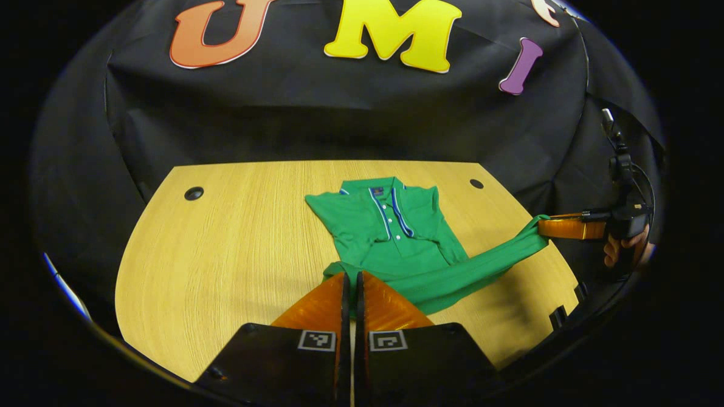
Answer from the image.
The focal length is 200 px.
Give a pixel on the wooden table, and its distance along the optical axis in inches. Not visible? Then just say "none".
(225, 248), 9.6 in
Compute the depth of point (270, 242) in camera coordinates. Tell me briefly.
10.7 in.
